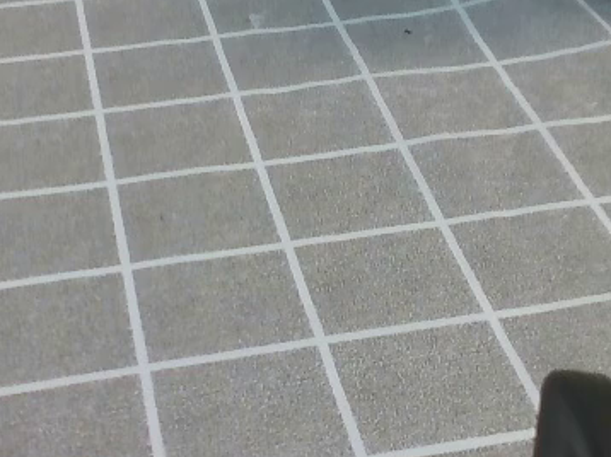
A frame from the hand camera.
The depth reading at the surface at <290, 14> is 40.8 centimetres.
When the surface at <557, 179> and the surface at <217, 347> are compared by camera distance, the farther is the surface at <557, 179>.
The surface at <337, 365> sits 27.6 centimetres from the camera.
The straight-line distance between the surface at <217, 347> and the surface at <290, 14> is 17.4 centimetres.
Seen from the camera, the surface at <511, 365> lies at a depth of 27.9 centimetres.
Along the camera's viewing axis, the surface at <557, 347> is 28.5 centimetres out.
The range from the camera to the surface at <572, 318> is 29.3 centimetres.
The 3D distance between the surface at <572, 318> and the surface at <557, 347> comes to 1.2 centimetres.
